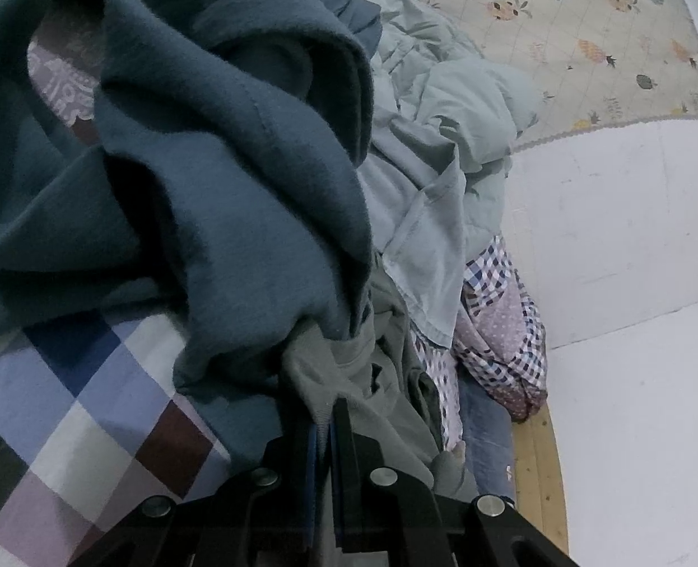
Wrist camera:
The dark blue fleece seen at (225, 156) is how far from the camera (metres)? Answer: 0.073 m
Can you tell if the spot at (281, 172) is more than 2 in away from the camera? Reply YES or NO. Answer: YES
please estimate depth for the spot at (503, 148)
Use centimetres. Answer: 51.9 cm
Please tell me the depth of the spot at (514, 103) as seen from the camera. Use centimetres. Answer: 52.9 cm
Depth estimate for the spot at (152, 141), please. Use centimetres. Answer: 6.2 cm
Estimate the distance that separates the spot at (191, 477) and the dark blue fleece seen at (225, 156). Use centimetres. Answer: 10.0 cm
